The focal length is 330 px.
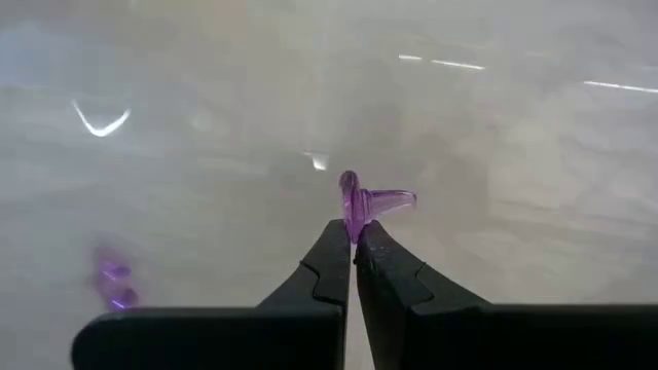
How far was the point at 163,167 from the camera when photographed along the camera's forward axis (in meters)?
0.168

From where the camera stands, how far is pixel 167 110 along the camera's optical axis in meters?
0.163

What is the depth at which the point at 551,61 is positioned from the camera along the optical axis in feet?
0.461

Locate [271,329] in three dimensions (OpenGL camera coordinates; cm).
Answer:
(-0.6, -1.5, -3.4)

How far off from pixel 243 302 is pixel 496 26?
6.96 inches

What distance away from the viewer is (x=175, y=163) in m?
0.167

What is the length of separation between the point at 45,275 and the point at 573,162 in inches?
10.92

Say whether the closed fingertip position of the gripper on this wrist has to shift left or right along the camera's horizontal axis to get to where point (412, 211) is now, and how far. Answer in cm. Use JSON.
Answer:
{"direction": "right", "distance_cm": 3.0}

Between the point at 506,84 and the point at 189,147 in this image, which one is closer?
the point at 506,84

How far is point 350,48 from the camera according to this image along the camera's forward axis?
14.9cm

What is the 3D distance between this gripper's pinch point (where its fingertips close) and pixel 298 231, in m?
0.061

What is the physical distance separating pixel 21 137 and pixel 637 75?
29.5 cm

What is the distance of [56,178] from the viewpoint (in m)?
0.176

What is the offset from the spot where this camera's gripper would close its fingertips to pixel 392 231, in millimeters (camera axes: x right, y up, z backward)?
(21, -5, -51)

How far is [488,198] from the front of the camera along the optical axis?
0.499ft

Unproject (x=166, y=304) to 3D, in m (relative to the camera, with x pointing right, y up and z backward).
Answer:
(-0.088, -0.066, -0.180)

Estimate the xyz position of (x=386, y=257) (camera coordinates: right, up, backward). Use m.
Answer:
(0.014, -0.018, -0.079)

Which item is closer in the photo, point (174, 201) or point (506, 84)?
point (506, 84)

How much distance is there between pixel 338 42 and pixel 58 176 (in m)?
0.162

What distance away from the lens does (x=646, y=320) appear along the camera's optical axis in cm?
3.6

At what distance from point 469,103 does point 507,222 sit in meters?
0.057

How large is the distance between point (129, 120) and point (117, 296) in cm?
9.6

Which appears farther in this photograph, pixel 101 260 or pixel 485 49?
pixel 101 260

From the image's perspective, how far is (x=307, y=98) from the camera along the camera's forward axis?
0.154m

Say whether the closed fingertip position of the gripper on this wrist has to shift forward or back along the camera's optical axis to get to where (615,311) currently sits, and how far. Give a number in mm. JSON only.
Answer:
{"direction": "back", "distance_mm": 73}
